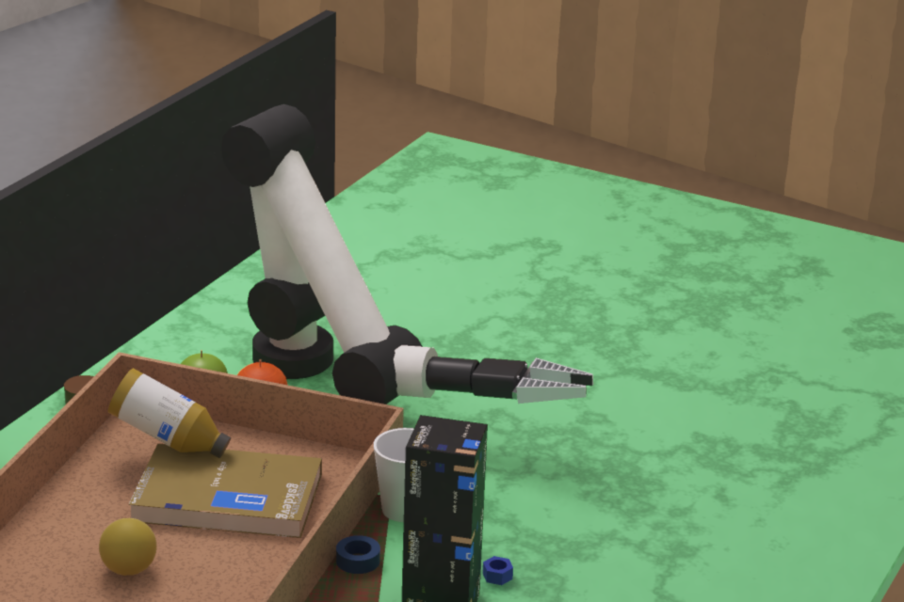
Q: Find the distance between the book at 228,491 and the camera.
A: Measured from the camera, the book at 228,491 is 8.3 ft away.
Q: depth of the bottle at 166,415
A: By my estimate, the bottle at 166,415 is 8.4 ft from the camera.
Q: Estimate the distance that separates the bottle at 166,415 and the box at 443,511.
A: The distance of the bottle at 166,415 from the box at 443,511 is about 1.5 ft.
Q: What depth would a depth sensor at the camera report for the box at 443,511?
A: The z-distance from the camera to the box at 443,511 is 7.5 ft.
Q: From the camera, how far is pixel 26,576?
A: The z-distance from the camera to pixel 26,576 is 7.9 ft.
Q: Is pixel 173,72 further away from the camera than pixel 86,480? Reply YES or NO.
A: YES
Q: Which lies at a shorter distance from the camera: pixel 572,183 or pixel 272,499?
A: Out of pixel 572,183 and pixel 272,499, closest to the camera is pixel 272,499.
